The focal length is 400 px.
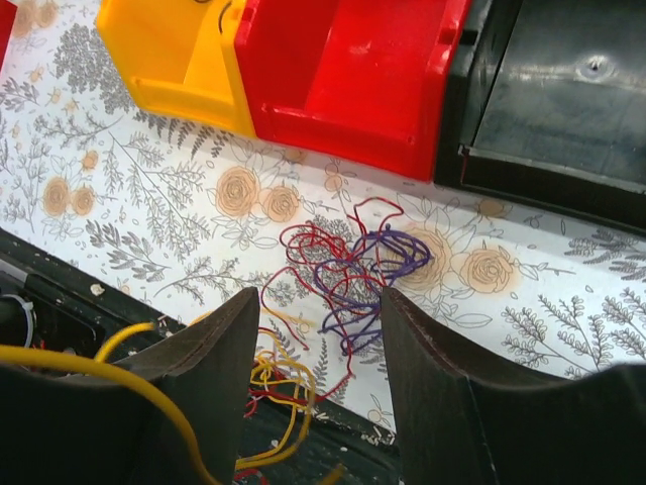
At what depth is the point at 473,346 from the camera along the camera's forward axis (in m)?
0.090

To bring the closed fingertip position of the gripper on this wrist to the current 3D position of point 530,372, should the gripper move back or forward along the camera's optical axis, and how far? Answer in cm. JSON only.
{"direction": "back", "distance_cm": 7.5}

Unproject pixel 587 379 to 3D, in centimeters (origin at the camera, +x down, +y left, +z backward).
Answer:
(1.3, -2.6, -3.8)

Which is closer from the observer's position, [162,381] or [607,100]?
[162,381]

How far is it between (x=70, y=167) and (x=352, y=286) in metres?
0.313

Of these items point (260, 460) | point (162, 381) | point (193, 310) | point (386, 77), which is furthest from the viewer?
point (193, 310)

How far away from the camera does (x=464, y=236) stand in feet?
0.788

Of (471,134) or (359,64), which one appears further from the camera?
(359,64)

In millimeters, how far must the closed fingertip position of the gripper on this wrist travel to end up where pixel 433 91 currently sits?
111

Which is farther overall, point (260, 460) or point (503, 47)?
point (260, 460)

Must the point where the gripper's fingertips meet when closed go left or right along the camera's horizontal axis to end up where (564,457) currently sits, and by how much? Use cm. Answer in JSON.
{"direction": "right", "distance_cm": 2.7}

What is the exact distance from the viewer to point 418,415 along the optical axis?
0.091 metres

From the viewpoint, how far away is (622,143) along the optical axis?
0.211m

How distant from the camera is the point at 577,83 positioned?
22.2 centimetres

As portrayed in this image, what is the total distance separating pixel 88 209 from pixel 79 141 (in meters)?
0.071

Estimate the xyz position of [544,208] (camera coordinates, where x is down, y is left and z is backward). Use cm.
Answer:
(-1.9, -11.1, -19.8)

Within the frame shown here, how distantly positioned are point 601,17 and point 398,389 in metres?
0.240

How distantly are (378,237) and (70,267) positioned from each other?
0.312 meters

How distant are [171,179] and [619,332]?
32.8 centimetres

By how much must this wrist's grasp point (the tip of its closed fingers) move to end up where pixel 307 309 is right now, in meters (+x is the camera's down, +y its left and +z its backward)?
(0.024, 0.010, -0.127)

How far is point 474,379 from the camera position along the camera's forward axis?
0.066 m

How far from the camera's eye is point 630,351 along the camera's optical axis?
20.4cm

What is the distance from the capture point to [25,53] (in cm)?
43.0

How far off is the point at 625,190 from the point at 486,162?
6.0 centimetres

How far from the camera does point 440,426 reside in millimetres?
73

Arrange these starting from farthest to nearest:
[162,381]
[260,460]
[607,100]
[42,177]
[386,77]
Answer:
[42,177], [260,460], [386,77], [607,100], [162,381]

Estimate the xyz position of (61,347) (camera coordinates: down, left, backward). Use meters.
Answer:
(0.095, 0.248, -0.371)
